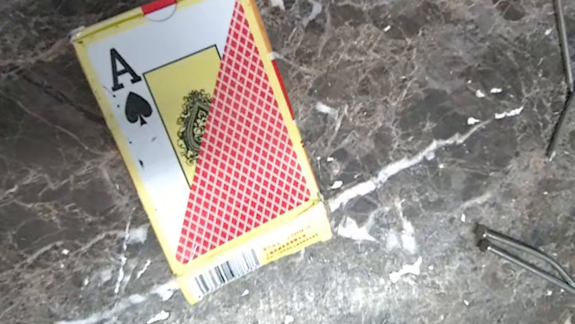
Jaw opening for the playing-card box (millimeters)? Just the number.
64
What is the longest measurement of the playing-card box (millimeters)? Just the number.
103
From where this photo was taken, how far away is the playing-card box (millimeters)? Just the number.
168
